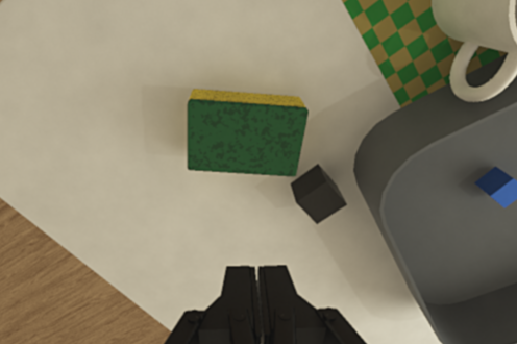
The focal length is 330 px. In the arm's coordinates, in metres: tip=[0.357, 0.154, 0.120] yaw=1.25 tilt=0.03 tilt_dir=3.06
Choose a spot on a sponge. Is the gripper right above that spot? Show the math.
Sponge: pixel (245, 132)
Going straight down, the gripper lands at: (243, 135)
Offset right in the picture ≈ 0.002 m
Offset up in the picture ≈ 0.002 m
Picture right, in the arm's axes = (cos(yaw), sin(yaw)) = (cos(1.25), sin(1.25)) = (0.315, 0.949)
Picture up, in the arm's axes = (-sin(yaw), cos(yaw)) = (-0.949, 0.315)
Move = offset right · picture right + offset up · picture up = 0.002 · (0.315, 0.949) + 0.002 · (-0.949, 0.315) = (-0.001, 0.003) m
Target = tip + move = (0.357, 0.154) + (-0.001, 0.003) = (0.356, 0.157) m
Distance to move = √((-0.001)² + 0.003²) = 0.003 m
Lined up (within 0.02 m)? 0.003 < 0.02, so yes
